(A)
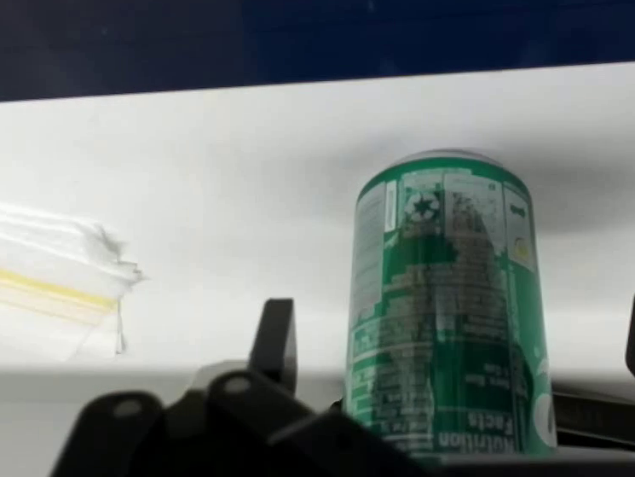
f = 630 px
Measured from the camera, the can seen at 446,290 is 0.163 m away.
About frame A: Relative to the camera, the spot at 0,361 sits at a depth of 0.428 m.
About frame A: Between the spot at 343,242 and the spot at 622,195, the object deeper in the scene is the spot at 343,242.
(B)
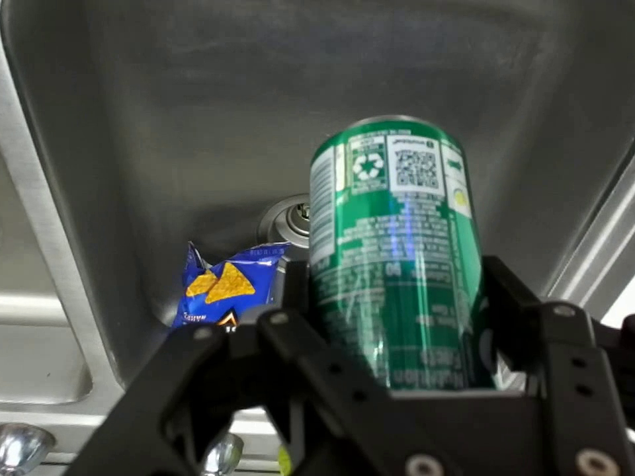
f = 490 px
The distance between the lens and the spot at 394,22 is 0.345 m.
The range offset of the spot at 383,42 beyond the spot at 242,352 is 0.239 m.
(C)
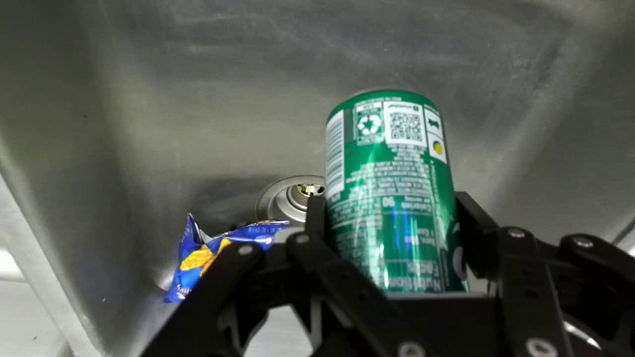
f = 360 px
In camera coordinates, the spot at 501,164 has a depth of 0.310 m.
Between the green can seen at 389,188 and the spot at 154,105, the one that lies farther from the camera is the spot at 154,105.
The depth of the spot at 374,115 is 0.153 m.
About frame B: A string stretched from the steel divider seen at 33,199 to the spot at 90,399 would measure 0.237 m.
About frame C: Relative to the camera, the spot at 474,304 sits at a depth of 0.093 m.
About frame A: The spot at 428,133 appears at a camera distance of 0.184 m.
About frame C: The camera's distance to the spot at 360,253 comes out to 0.130 m.
